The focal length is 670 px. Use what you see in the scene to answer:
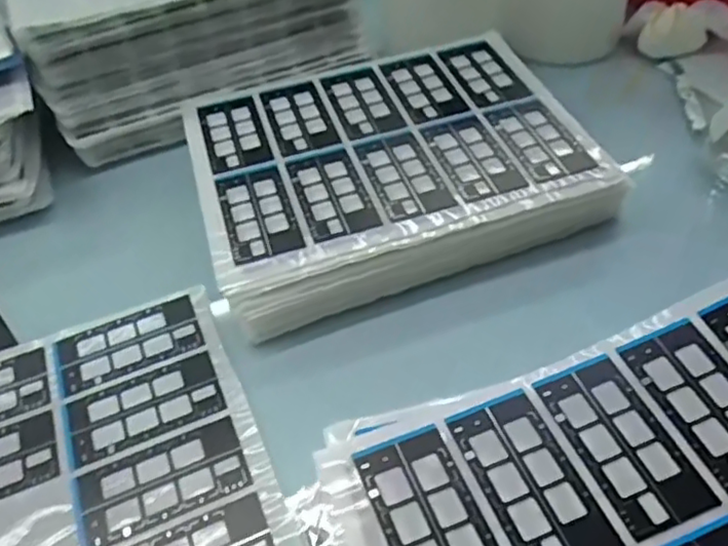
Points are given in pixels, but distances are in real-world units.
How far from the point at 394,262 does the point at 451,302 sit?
0.054 m

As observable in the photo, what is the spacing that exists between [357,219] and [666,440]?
21.8 centimetres

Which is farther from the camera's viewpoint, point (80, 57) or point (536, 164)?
point (80, 57)

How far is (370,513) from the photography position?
315mm

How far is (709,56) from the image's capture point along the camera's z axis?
607 mm

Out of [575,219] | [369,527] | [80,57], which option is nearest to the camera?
[369,527]

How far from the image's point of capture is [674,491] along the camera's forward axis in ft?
1.030

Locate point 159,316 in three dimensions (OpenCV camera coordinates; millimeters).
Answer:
(-133, 28, 440)

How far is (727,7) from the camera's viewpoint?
552 millimetres

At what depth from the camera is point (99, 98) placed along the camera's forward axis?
0.542 meters

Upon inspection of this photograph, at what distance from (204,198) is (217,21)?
173 mm

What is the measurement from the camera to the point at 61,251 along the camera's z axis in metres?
0.560

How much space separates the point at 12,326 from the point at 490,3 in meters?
0.547

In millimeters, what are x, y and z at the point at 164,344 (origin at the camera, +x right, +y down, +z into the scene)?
(-125, 45, 424)

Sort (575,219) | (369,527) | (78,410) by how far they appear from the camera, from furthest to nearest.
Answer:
(575,219), (78,410), (369,527)

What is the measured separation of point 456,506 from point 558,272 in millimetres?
207

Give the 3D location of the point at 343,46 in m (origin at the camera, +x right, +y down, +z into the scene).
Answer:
(-0.018, -0.201, 0.598)

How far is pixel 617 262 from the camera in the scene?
482mm

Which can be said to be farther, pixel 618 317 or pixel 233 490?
pixel 618 317

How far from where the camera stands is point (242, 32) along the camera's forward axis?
560 mm

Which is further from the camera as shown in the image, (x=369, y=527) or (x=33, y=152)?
(x=33, y=152)

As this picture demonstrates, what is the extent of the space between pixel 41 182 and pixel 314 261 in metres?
0.250

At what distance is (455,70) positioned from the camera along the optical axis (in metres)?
0.555
